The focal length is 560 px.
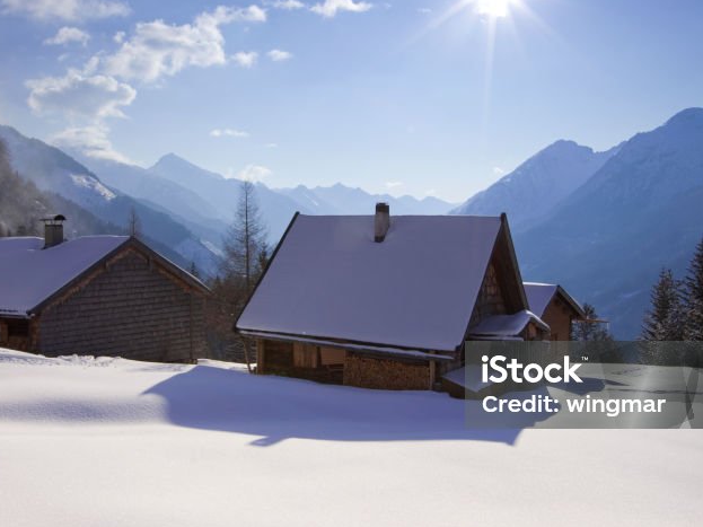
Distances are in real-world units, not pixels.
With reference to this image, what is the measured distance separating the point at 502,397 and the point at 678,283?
42.5 m

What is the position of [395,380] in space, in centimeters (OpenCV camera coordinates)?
(136, 365, 1739)

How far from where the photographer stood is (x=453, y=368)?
17387 millimetres

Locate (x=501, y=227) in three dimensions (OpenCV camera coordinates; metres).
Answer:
(5.12, -1.23, 19.06)

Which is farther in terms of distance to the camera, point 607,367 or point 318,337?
point 607,367

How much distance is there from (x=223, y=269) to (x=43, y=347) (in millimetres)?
24693

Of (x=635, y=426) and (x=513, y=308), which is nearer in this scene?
(x=635, y=426)

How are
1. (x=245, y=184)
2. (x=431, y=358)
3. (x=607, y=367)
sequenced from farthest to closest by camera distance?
(x=245, y=184)
(x=607, y=367)
(x=431, y=358)

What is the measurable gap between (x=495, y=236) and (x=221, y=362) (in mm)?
15529

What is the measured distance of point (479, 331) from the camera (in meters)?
18.2

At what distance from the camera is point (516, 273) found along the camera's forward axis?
65.8ft

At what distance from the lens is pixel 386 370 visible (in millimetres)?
17545

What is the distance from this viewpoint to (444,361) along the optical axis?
16992 mm

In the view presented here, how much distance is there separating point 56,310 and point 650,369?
1002 inches

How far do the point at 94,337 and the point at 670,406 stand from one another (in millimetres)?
20861

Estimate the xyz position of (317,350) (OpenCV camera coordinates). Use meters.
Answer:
(-1.18, 2.99, 19.21)

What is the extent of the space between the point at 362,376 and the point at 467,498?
1234 centimetres

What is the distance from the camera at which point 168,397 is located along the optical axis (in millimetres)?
11907

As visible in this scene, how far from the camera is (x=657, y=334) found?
4867 cm

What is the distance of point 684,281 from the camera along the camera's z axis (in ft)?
155

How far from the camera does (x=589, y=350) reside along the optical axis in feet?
100

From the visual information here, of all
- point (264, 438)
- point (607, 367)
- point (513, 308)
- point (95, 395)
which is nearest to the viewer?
point (264, 438)

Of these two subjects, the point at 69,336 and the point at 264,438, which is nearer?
the point at 264,438
